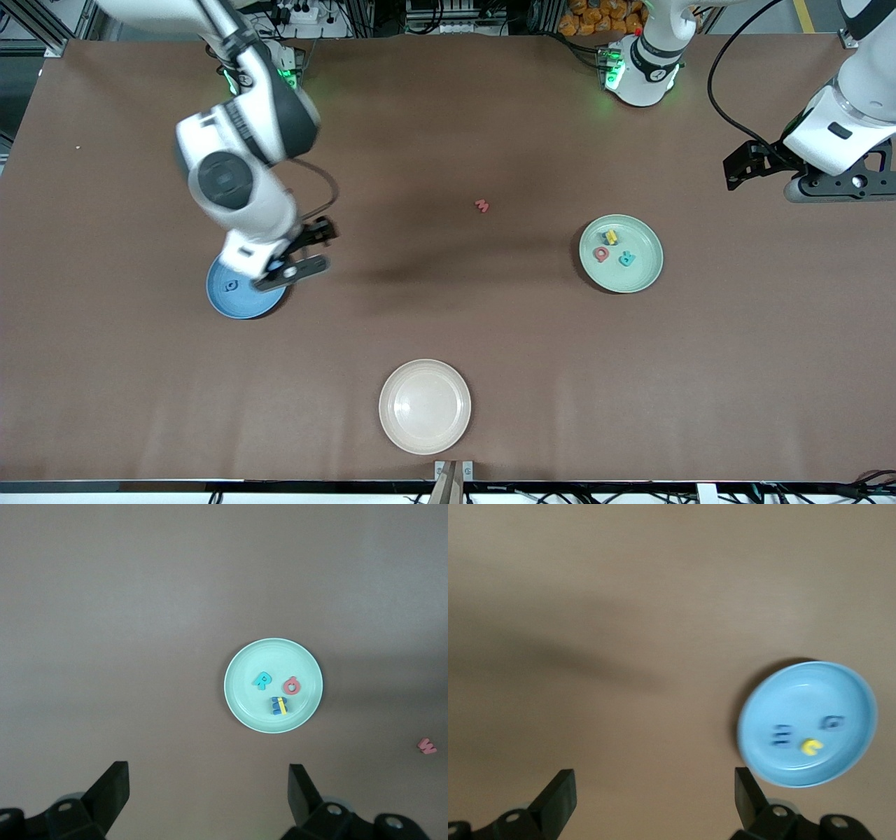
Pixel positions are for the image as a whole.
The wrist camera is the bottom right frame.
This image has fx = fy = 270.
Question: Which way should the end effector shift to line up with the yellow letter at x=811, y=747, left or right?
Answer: right

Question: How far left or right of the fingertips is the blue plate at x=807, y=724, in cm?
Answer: right: 21 cm

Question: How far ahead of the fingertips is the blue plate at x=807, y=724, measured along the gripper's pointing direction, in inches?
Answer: 9 in

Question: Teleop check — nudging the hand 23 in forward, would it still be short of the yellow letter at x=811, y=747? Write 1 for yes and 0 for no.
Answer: 0

